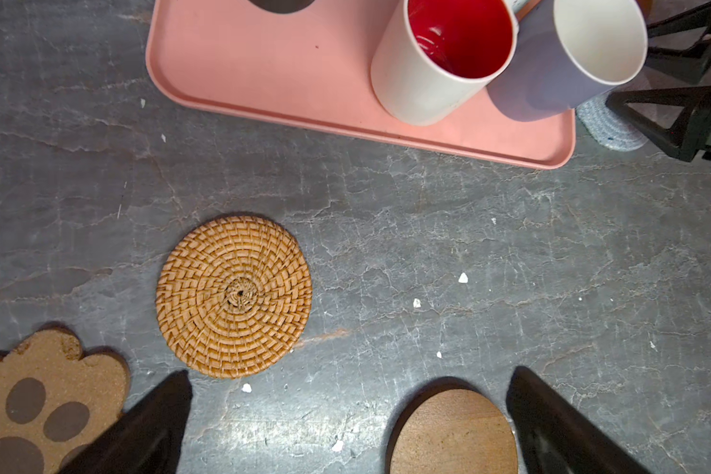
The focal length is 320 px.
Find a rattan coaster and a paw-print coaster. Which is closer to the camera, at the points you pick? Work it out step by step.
Rattan coaster: pixel (233, 293), depth: about 23.7 cm
Paw-print coaster: pixel (13, 413), depth: about 19.7 cm
Compare the depths: 19.7 < 23.7
Answer: paw-print coaster
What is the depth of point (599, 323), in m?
0.31
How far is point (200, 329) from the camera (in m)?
0.23
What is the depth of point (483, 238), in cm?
29.5
